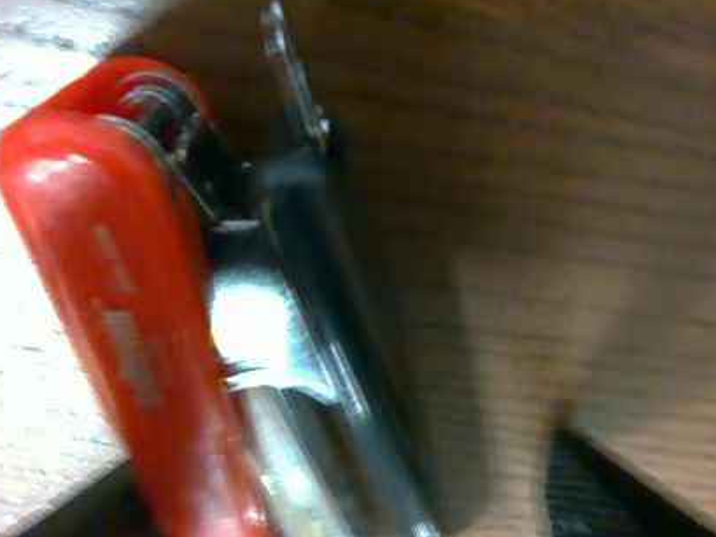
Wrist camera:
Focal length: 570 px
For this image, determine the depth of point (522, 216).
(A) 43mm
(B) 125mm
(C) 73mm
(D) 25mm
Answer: (C)
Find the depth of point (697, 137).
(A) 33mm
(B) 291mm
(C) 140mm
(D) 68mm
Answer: (D)
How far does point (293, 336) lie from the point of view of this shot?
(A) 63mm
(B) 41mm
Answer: (A)
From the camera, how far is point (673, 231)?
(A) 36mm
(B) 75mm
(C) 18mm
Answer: (B)
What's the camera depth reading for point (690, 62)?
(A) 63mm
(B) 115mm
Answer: (A)
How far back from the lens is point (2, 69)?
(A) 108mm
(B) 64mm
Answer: (B)
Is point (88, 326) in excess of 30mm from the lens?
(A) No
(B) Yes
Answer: (B)
